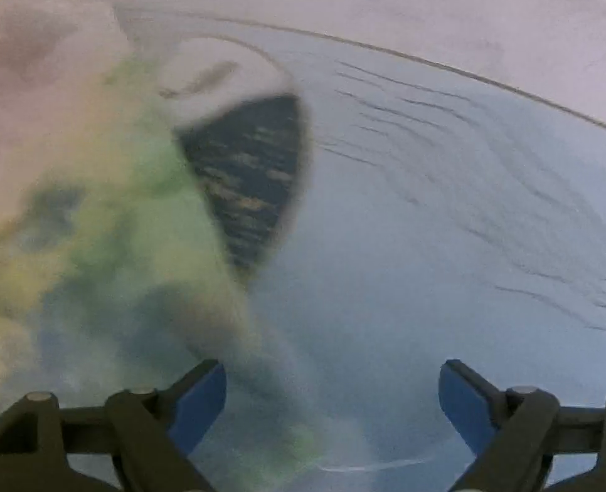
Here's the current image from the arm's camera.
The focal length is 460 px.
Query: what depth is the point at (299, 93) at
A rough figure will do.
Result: 253 millimeters
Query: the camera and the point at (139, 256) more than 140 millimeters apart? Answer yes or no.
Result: Yes
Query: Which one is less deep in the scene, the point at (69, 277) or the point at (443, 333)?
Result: The point at (443, 333)
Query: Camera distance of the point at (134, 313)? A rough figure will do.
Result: 196 millimeters
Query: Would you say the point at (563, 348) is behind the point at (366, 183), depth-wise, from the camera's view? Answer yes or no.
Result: No
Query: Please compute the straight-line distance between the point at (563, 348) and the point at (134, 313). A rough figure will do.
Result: 184 millimeters
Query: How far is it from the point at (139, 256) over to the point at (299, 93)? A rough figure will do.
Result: 125 millimeters
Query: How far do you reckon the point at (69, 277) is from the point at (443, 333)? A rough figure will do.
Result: 174 millimeters
